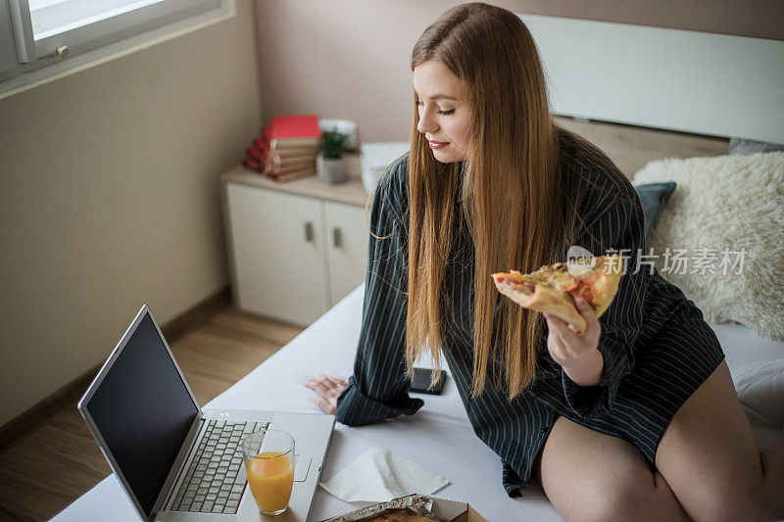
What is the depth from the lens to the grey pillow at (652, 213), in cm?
217.6
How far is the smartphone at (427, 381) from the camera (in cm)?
190.0
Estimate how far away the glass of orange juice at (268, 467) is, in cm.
138.9
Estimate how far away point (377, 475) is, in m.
1.556
